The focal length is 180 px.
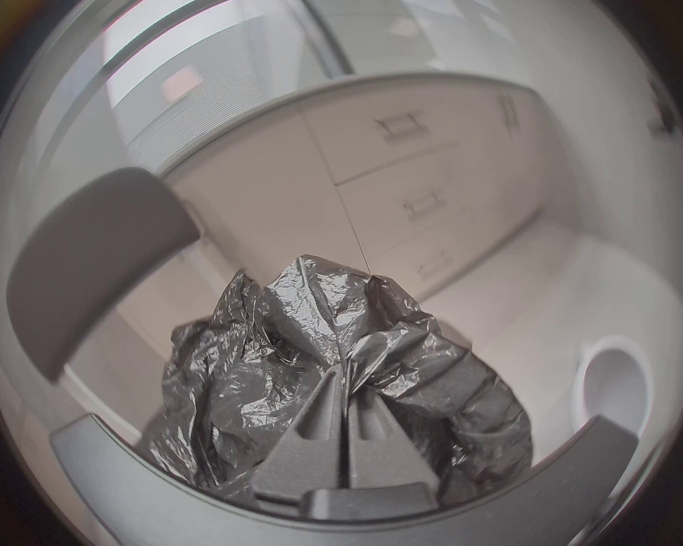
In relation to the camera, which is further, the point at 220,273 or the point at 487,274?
the point at 487,274

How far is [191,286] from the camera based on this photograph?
405 mm

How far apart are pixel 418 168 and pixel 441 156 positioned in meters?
0.097

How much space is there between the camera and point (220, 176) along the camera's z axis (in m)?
0.332

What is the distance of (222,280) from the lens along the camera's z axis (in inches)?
12.36

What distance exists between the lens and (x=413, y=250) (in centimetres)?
55.8

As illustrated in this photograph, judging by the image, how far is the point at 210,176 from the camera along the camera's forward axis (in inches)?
12.80

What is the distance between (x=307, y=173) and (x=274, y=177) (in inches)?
2.97

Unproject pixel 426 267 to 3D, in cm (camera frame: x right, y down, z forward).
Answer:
(29.5, -2.2, 60.3)

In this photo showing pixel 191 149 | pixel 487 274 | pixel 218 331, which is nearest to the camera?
pixel 218 331

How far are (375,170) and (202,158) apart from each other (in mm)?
409

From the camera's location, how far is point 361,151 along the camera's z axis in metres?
0.395

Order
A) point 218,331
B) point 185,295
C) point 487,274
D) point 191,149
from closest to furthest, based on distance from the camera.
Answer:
1. point 218,331
2. point 191,149
3. point 185,295
4. point 487,274

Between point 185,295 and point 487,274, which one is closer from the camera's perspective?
point 185,295

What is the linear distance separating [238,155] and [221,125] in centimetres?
7.8

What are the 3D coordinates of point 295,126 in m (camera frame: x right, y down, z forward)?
(-0.101, -0.326, 0.334)

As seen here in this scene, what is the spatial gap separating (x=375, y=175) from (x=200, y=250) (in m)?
0.429

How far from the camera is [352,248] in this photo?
0.498 metres

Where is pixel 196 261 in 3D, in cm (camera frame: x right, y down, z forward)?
(-26.1, -2.2, 27.9)

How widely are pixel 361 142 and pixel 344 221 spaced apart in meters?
0.205

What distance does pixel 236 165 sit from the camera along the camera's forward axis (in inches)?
13.15

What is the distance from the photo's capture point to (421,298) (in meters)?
0.751

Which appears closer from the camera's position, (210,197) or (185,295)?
(210,197)
